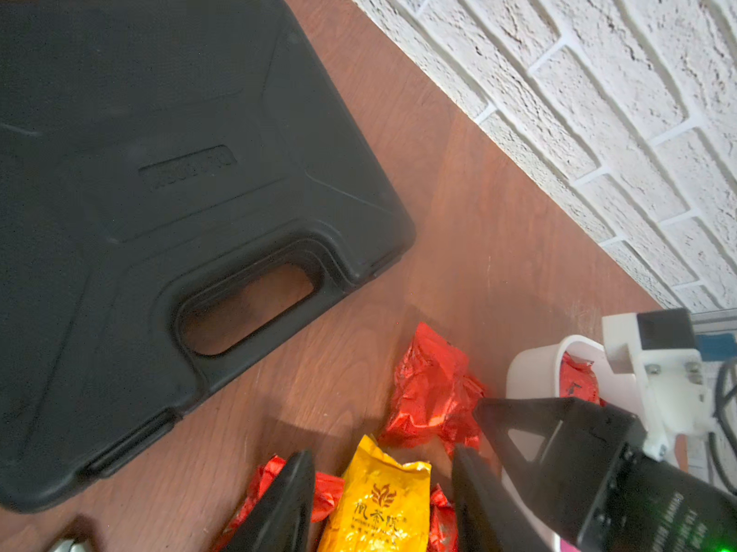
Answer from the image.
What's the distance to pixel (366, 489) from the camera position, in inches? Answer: Around 7.9 inches
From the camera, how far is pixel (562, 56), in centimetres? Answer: Around 33.7 centimetres
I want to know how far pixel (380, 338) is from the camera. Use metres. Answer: Around 0.267 metres
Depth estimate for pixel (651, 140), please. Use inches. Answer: Around 14.6 inches
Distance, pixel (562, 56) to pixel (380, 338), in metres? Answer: Around 0.354 metres
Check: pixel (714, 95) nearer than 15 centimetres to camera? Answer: No
